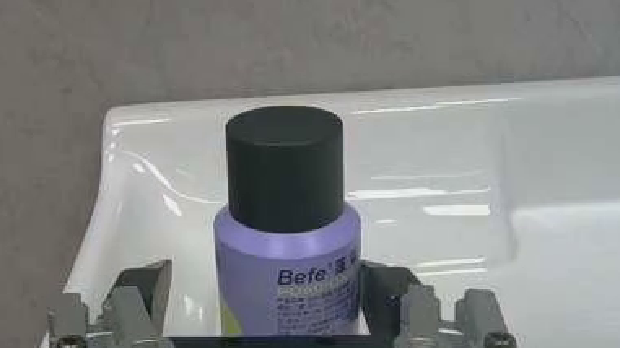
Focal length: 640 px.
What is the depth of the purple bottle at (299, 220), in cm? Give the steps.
Physical span ≈ 4.2 cm
Edges: (215, 220), (358, 220)
Span in the image = 358 − 215 = 143 px
Distance = focal length × physical span ÷ span in the image = 640 × 4.2 ÷ 143 = 18.8 cm
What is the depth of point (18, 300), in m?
0.425
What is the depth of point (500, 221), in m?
0.337
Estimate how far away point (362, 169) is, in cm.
34.5
